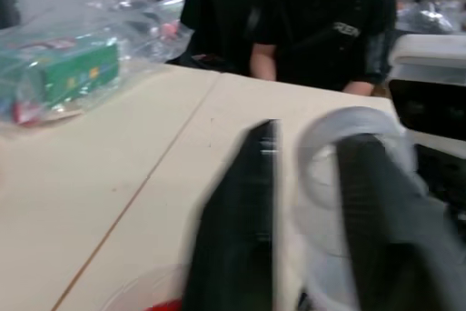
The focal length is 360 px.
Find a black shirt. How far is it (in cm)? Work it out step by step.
Location: (319, 12)
Edge pixels: (254, 35), (395, 14)
Span in the image = sqrt((395 - 254)**2 + (35 - 14)**2) = 143 px
Physical span ~ 36.9 cm
Distance = focal length * physical span / span in the image = 360 * 36.9 / 143 = 92.9 cm
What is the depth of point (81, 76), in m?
0.520
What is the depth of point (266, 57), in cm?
98.9
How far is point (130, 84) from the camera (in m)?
0.625
